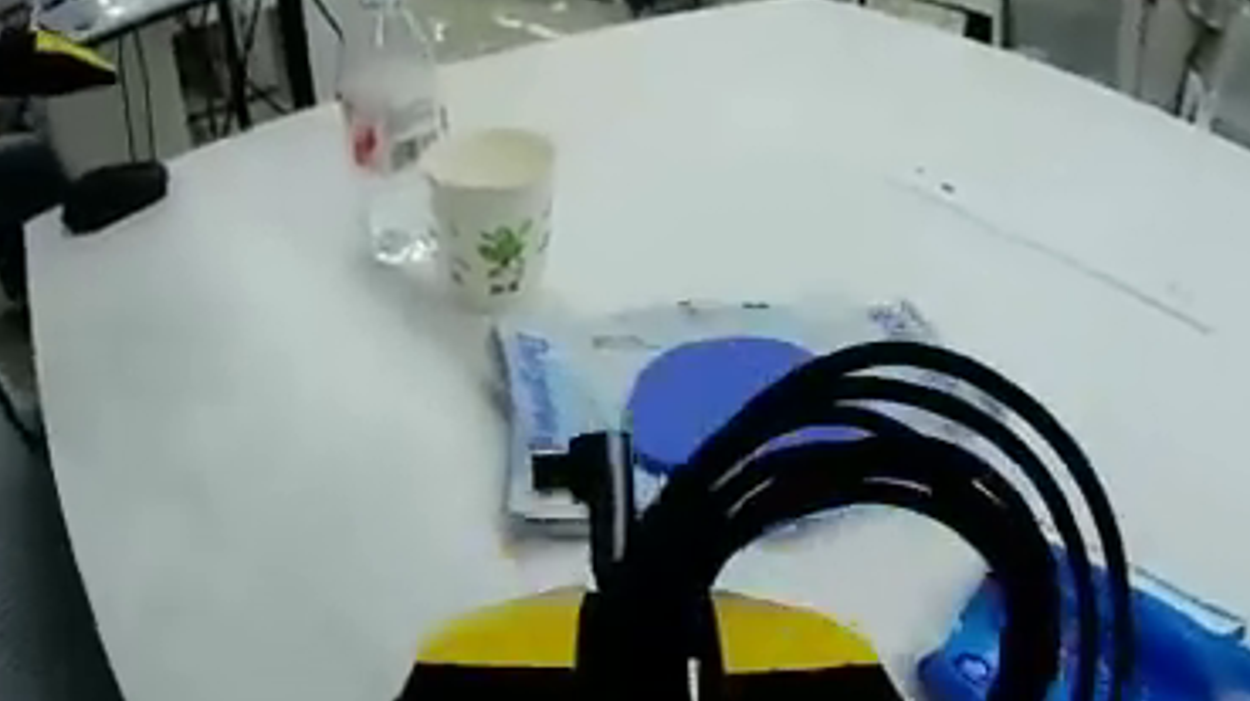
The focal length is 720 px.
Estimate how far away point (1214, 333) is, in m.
0.382
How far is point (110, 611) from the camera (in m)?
0.204
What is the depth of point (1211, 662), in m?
0.165
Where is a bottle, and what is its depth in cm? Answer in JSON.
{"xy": [387, 72], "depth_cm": 35.3}
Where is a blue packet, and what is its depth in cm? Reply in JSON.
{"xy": [1200, 682], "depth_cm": 16.5}
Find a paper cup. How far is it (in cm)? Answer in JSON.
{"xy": [492, 174], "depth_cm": 34.6}
